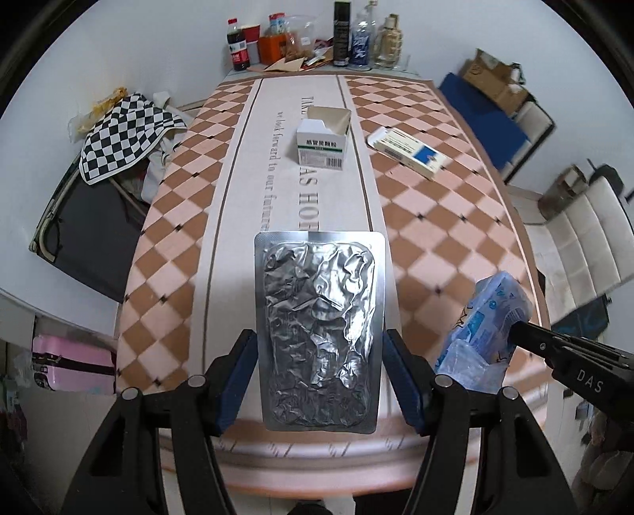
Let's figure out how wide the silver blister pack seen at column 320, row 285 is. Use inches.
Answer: Around 2.5 in across.
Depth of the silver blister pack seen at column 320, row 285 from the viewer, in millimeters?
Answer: 117 mm or so.
